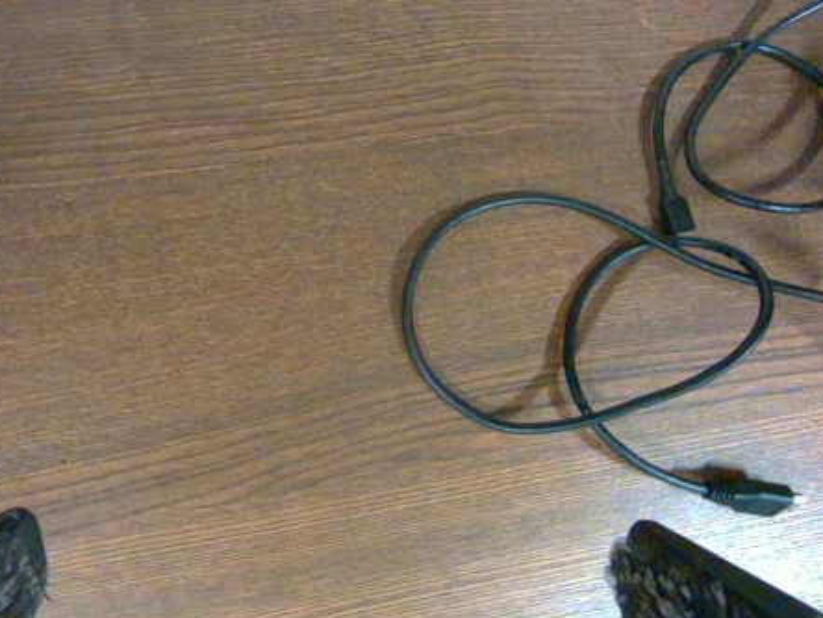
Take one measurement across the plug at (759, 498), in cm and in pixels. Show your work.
Real size ~ 4.9 cm
Edges: (707, 498), (796, 498)
Apparent size = 796 - 707 = 89 px
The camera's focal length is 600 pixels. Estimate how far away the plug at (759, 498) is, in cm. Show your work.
Depth = focal length * real size / apparent size = 600 * 4.9 / 89 = 33.0 cm
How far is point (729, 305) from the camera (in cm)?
33.8
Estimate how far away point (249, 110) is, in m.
0.323
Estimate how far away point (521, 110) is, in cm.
33.9
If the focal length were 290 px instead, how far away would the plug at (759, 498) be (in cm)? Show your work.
Depth = focal length * real size / apparent size = 290 * 4.9 / 89 = 16.0 cm
